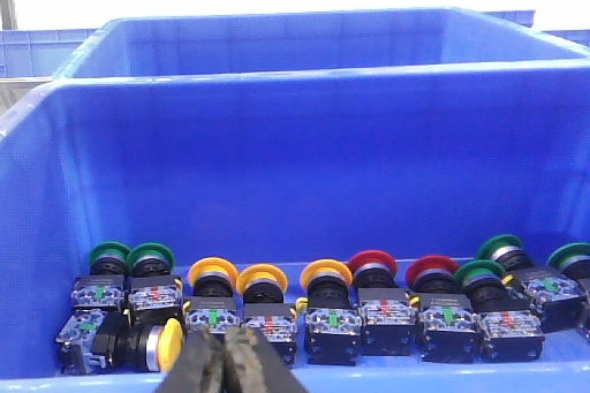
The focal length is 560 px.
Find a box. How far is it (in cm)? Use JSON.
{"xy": [204, 45], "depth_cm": 69.5}
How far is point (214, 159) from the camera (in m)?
0.430
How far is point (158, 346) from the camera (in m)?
0.357
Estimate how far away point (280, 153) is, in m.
0.429
